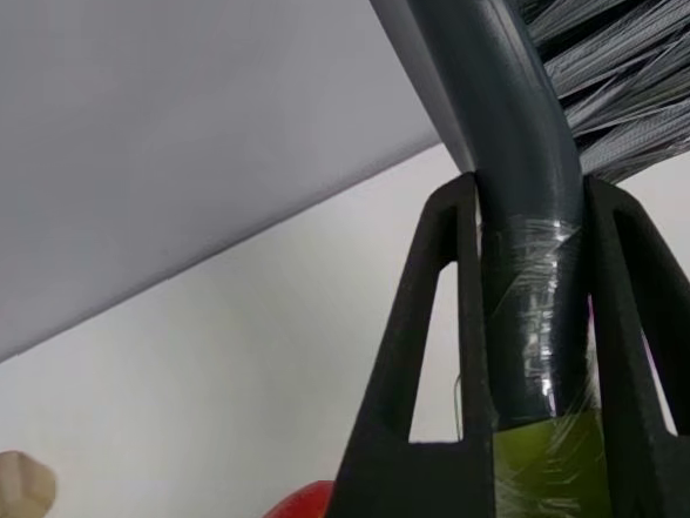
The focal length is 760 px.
The segment joining pixel x=685, y=470 and the brush at x=492, y=64 has a length of 7 centimetres.
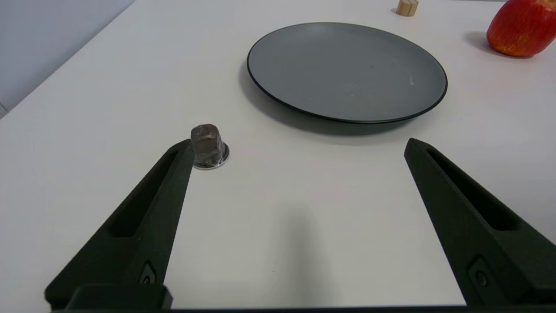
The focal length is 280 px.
The segment joining the small brown capsule at x=207, y=145 and pixel x=60, y=213 has a length of 12 centimetres.
